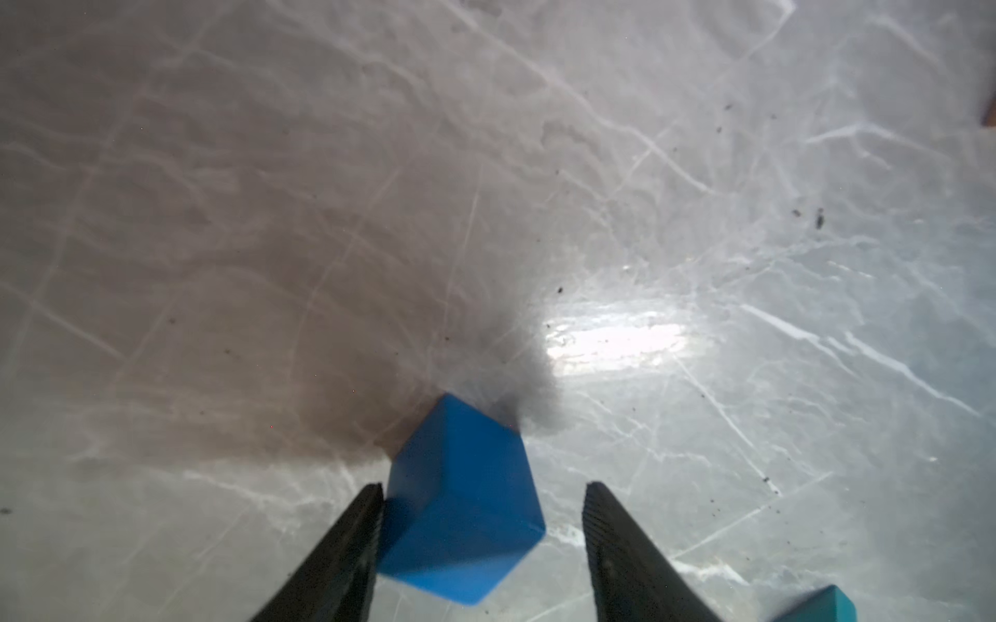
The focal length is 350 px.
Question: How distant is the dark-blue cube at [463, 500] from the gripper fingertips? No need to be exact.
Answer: 2 cm

